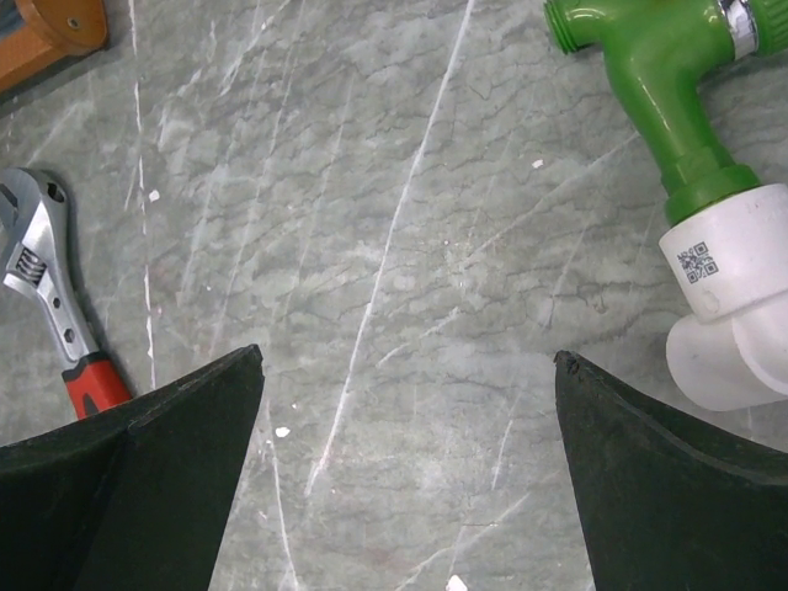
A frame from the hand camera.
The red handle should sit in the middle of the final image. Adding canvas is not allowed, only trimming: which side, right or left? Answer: right
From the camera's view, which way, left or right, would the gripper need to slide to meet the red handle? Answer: left
